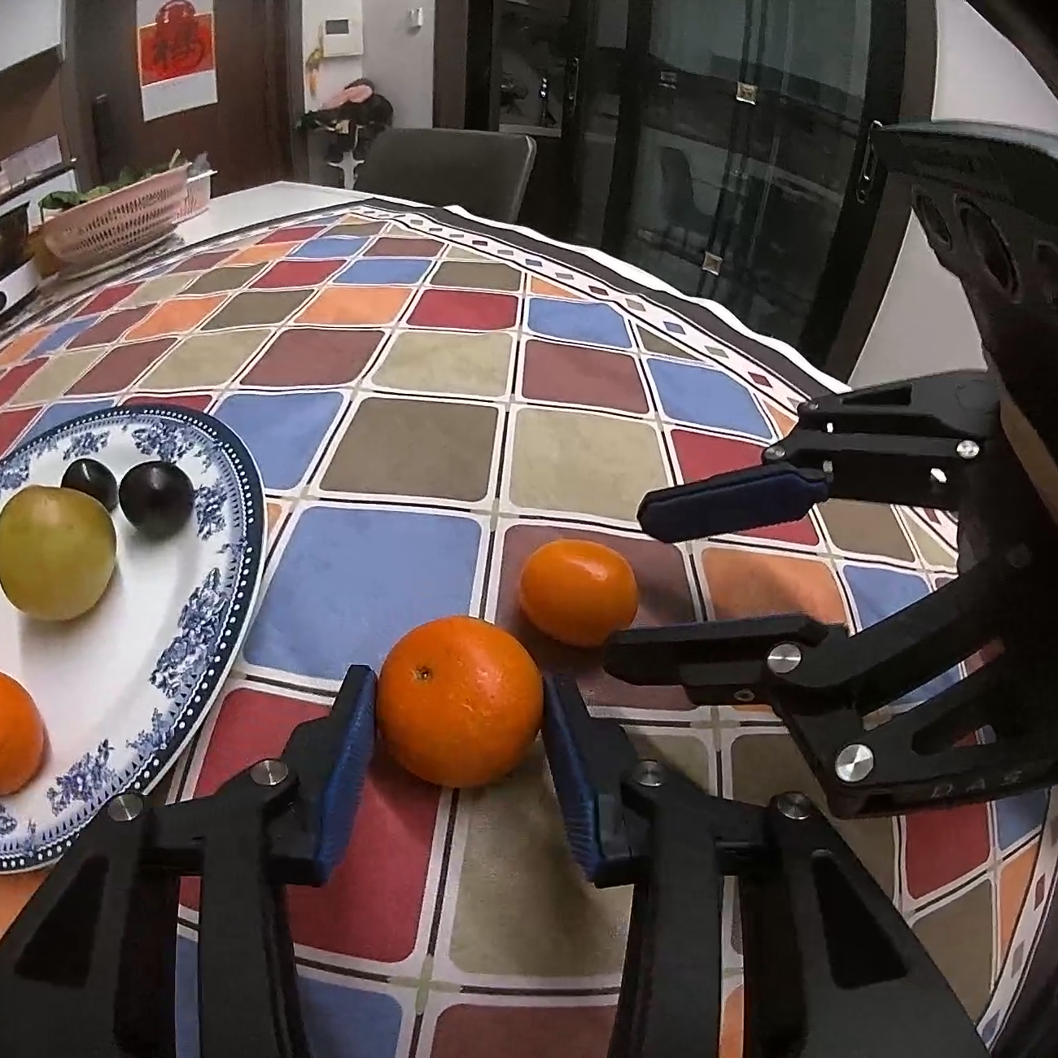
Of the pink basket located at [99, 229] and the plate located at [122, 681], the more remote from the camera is the pink basket.
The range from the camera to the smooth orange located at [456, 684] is 4.1 inches.
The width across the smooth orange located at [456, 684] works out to 1.5 inches.
